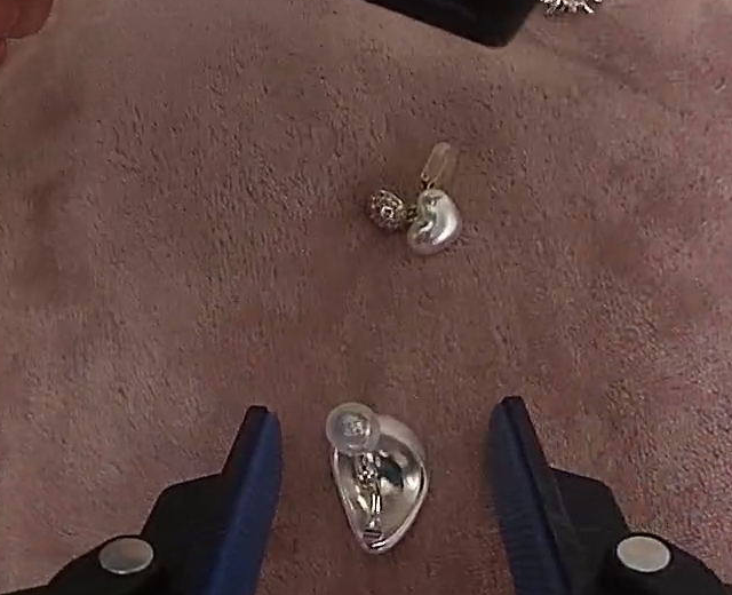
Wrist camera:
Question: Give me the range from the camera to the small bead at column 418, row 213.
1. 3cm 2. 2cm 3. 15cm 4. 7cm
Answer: 3. 15cm

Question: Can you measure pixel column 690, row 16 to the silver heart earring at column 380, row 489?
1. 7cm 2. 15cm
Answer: 2. 15cm

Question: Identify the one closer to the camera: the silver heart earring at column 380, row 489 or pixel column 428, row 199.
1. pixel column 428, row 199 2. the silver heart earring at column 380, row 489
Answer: 2. the silver heart earring at column 380, row 489

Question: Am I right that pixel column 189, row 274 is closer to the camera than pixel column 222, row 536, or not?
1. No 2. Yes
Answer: 1. No

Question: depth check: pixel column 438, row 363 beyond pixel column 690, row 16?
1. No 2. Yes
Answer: 1. No

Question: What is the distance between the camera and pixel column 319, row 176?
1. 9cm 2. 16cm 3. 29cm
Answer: 2. 16cm

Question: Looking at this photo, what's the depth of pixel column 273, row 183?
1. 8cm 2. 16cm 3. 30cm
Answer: 2. 16cm

